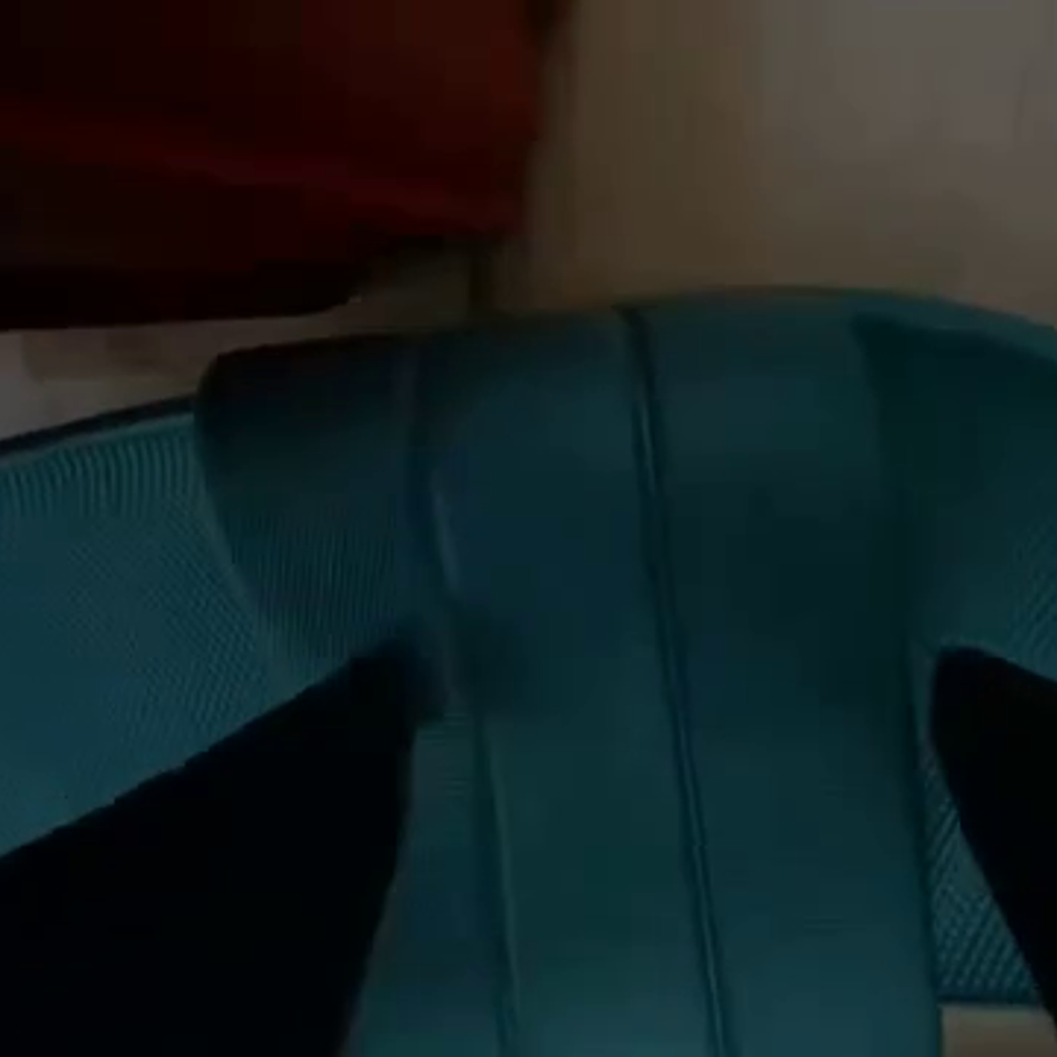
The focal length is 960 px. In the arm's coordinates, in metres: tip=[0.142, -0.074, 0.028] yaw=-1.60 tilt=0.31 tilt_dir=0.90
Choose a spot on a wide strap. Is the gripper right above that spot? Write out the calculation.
Wide strap: pixel (644, 500)
Where the gripper would land: (686, 686)
Offset right in the picture ~ -0.005 m
Offset up in the picture ~ 0.023 m
Picture right, in the arm's axes = (cos(yaw), sin(yaw)) = (cos(-1.60), sin(-1.60)) = (-0.029, -1.000)
Picture up, in the arm's axes = (-sin(yaw), cos(yaw)) = (1.000, -0.029)
Move = offset right * picture right + offset up * picture up = -0.005 * (-0.029, -1.000) + 0.023 * (1.000, -0.029) = (0.023, 0.004) m
New position = tip + move = (0.142, -0.074) + (0.023, 0.004) = (0.165, -0.070) m
Length of the move = sqrt(0.023**2 + 0.004**2) = 0.023 m
Lined up (within 0.02 m)? 0.023 >= 0.02, so no
